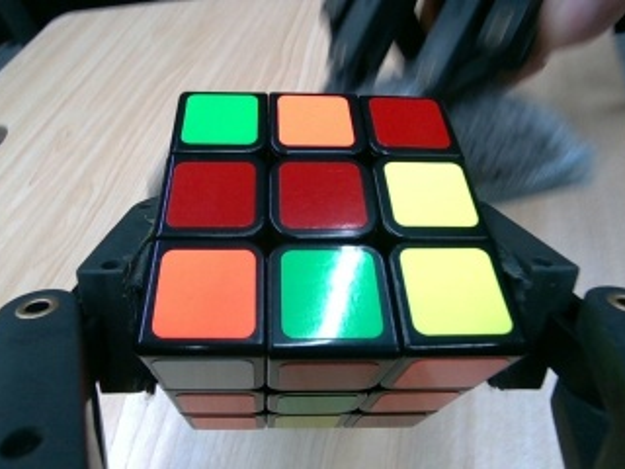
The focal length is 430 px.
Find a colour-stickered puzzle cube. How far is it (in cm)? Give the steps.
Location: (327, 311)
Endpoints: (151, 260), (497, 260)
Apparent size = 497 - 151 = 346 px
True size ≈ 5.6 cm
Distance = focal length · true size / apparent size = 430 · 5.6 / 346 = 7.0 cm
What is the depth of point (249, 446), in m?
0.19
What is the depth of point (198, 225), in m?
0.07
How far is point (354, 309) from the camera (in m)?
0.06
